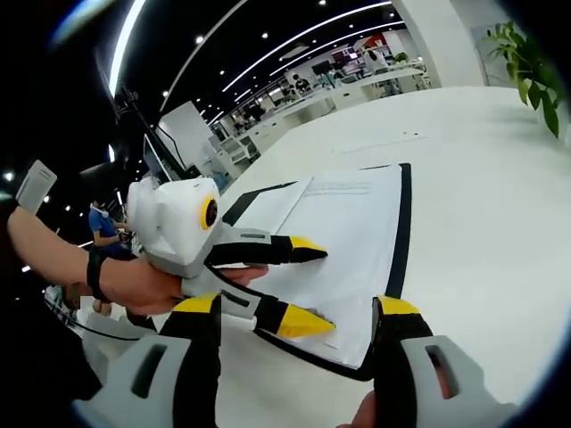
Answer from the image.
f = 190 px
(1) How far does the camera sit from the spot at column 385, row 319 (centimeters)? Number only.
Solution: 6.6
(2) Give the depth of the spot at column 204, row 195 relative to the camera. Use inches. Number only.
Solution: 5.2
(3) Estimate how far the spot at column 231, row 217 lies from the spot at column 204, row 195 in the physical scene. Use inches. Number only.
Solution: 15.2
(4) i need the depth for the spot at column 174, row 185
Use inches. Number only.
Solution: 5.0
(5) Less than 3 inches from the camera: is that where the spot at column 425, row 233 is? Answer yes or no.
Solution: No.
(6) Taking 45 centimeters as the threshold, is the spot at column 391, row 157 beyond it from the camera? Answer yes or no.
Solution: No.
